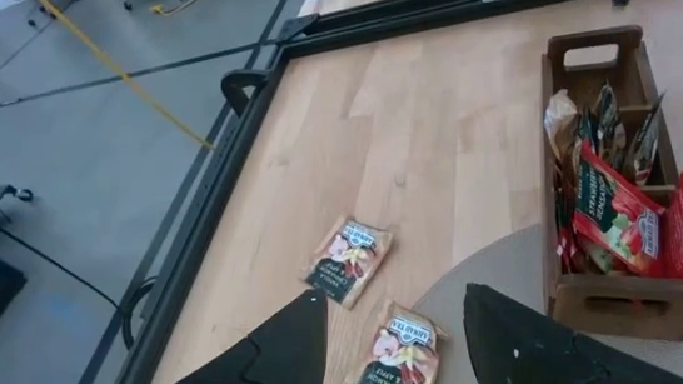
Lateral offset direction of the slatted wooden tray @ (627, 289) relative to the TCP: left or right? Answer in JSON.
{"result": "right"}
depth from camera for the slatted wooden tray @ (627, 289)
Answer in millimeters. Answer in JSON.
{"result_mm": 207}
